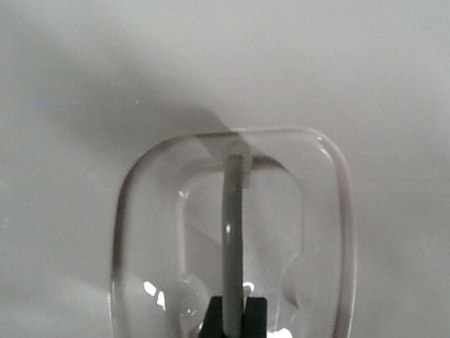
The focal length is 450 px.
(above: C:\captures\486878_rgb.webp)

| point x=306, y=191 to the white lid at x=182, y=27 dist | 7.6 cm |
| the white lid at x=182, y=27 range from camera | 14.8 cm |
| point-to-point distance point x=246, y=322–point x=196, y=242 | 3.7 cm |
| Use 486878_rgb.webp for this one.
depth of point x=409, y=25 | 16.3 cm |
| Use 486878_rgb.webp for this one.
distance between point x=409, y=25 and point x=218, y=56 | 7.4 cm |
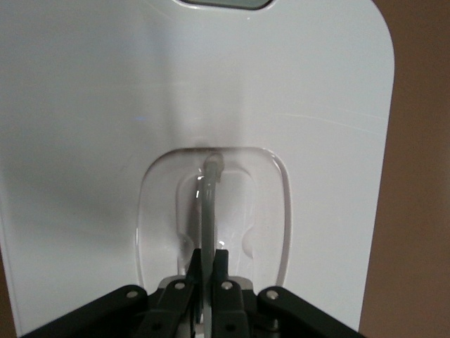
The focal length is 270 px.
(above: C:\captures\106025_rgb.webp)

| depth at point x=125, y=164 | 14.7 cm |
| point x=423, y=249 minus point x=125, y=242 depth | 27.0 cm |
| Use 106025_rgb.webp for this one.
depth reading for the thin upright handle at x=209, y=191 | 15.4 cm |
